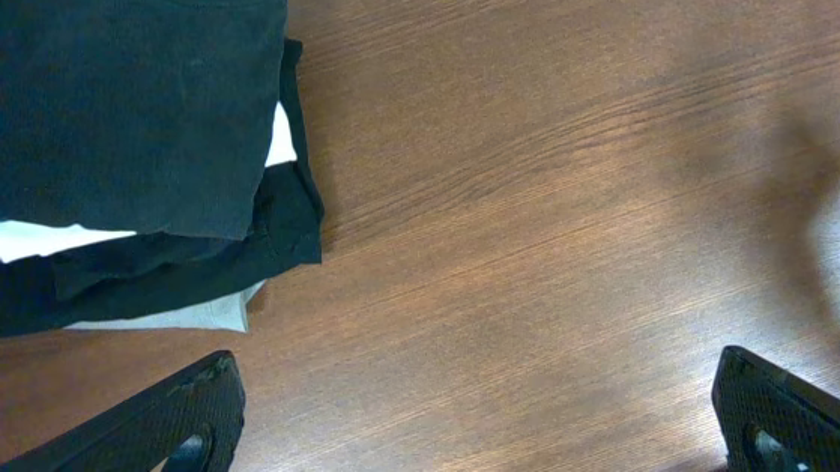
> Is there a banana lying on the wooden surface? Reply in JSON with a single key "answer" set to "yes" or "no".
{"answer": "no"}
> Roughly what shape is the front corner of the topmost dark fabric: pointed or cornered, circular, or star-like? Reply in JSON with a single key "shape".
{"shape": "pointed or cornered"}
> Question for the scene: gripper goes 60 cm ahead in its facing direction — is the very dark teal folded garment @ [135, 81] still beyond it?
no
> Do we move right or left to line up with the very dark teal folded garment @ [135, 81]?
left
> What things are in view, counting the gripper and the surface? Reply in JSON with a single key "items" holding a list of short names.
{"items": ["stack of folded fabric", "wooden surface", "black gripper fingers"]}
